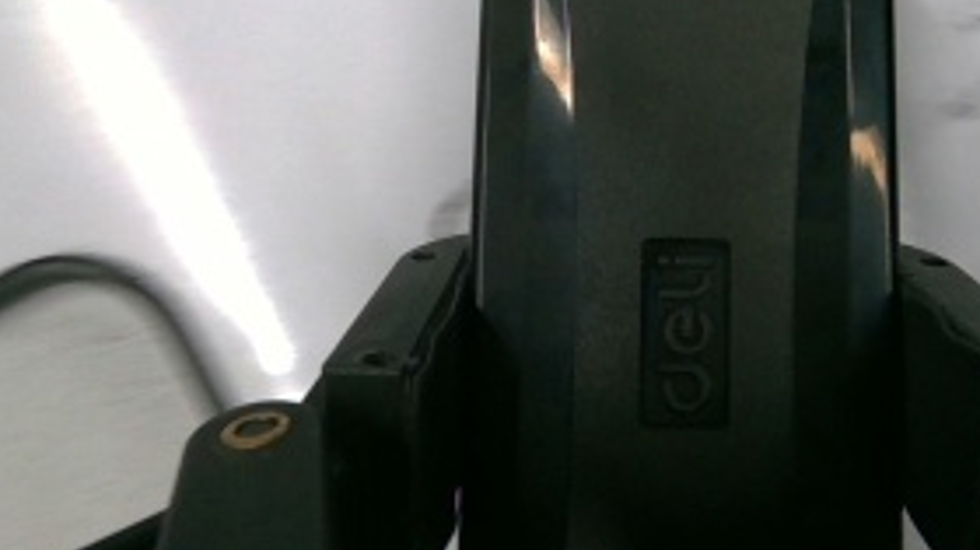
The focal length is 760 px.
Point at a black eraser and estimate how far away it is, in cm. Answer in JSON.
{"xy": [684, 250], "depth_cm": 7.6}
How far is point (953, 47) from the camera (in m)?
0.122
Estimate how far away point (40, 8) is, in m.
0.119
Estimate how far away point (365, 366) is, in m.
0.063
